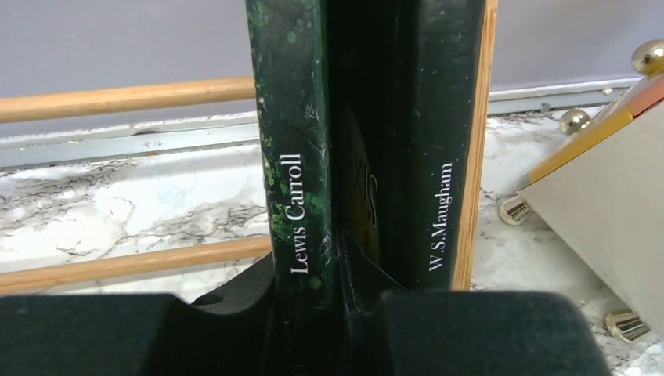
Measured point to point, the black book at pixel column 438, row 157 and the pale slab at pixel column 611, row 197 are 15.9 centimeters apart.
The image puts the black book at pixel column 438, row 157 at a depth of 9.2 centimeters.
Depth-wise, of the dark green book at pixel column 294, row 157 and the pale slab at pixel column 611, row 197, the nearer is the dark green book.
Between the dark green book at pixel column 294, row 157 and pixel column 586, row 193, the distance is 20.1 centimeters.
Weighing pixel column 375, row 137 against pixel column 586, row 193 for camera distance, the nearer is pixel column 375, row 137.
